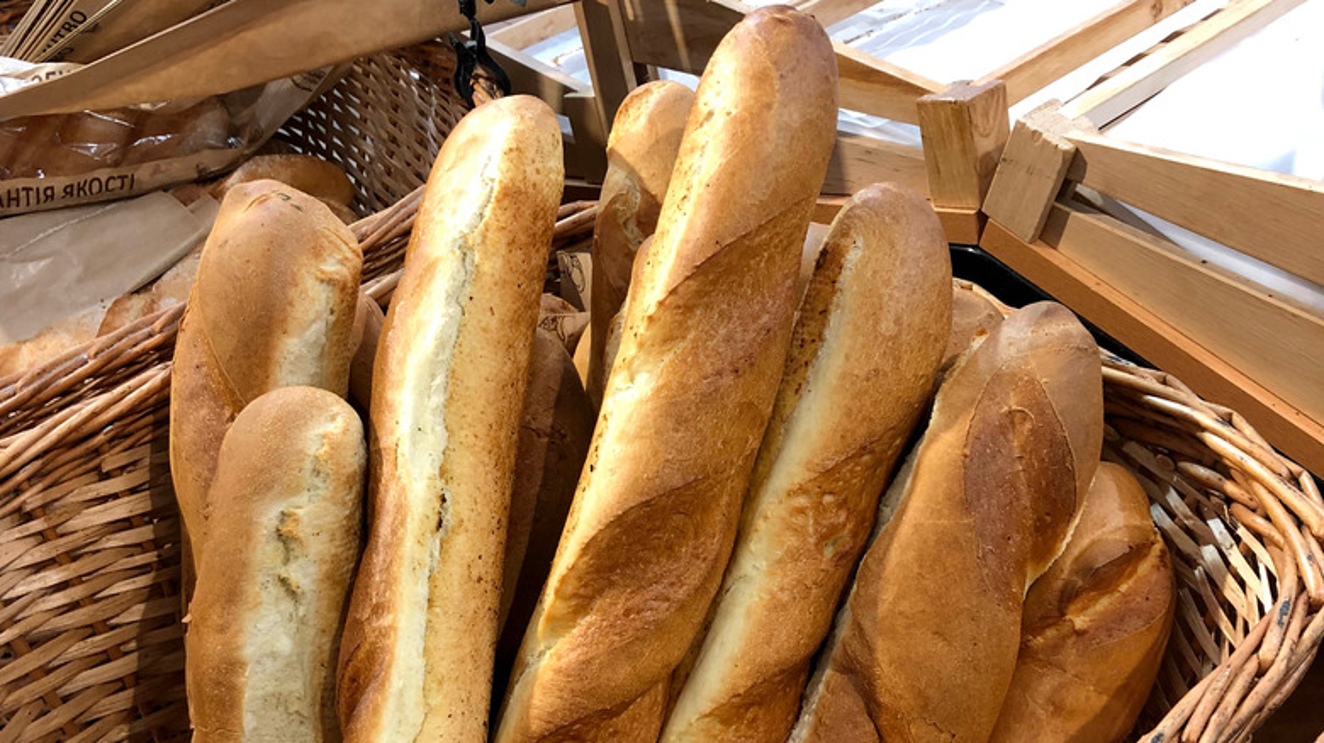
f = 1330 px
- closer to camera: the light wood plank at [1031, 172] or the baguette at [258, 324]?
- the baguette
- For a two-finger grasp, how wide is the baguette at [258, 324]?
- 8 centimetres
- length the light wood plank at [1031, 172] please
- 9 centimetres
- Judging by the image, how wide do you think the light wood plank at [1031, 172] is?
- 4 centimetres
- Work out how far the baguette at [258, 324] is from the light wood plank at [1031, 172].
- 49 centimetres
